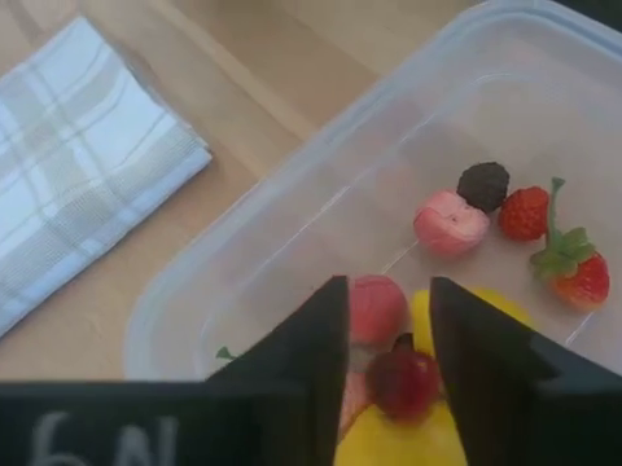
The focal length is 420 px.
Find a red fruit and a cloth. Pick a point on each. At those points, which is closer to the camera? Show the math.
Red fruit: at (402, 373), depth ≈ 14.0 cm
Cloth: at (68, 154), depth ≈ 23.7 cm
Comparison: 14.0 < 23.7
Closer: red fruit
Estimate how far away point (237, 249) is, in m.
0.220
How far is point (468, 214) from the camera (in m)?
0.183
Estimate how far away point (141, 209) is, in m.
0.229
